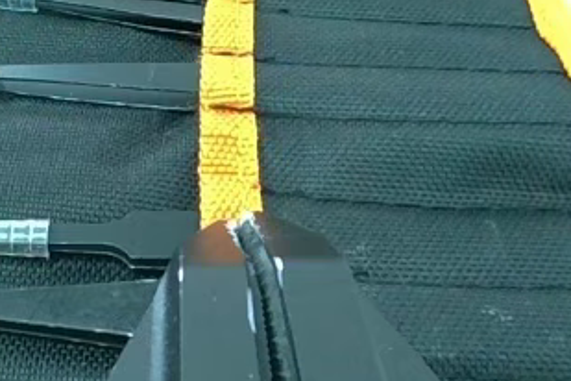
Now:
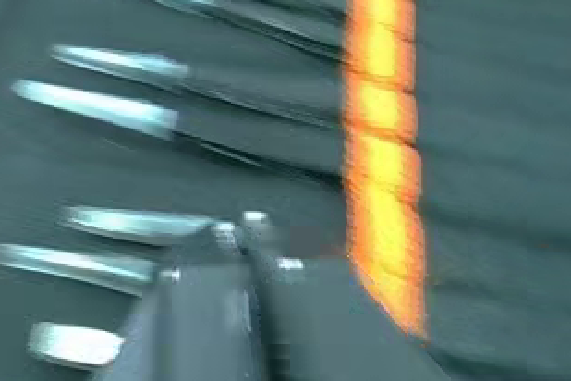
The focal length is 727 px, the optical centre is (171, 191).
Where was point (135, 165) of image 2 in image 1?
out of view
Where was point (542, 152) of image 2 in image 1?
[423, 111]
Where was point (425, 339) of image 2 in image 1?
hidden
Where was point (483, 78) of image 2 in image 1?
[353, 41]
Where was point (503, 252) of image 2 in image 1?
[384, 227]
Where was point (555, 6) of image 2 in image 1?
out of view
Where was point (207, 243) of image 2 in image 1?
on the gripper
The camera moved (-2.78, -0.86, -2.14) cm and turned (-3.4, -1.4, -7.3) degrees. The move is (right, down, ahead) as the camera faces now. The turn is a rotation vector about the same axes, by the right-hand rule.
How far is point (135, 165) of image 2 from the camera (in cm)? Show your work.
Same point in image 1: out of view, so can't triangulate
Depth by eye ≈ 15.2 cm
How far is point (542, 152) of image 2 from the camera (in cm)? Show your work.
Same point in image 1: (423, 111)
Lens distortion: small
Without the rotation = (423, 111) rotated by (3.4, 1.4, 7.3) degrees = (456, 101)
Parallax in x = 456 - 542 = -86 px
Pixels from centre = 456 - 171 = 285 px
Depth = (focal length * move right - pixels from centre * move ahead) / parallax = (727 * (-2.78) - 285 * (-2.14)) / (-86) = (-2021.06 - (-609.9)) / (-86) = -1411.16 / (-86) = 16.4 cm
